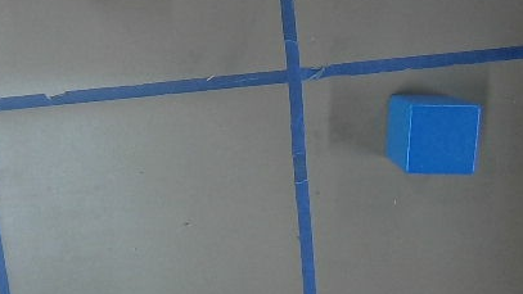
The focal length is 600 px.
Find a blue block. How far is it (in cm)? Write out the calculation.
Position in the image: (433, 130)
Edges: (387, 132), (478, 137)
Apparent span = √((478 - 387)² + (137 - 132)²) = 91 px
Actual span ≈ 6.4 cm
Distance from the camera = focal length · actual span / apparent span = 600 · 6.4 / 91 = 42.2 cm
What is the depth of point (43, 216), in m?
0.474
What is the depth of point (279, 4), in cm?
44.5
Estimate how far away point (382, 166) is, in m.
0.465
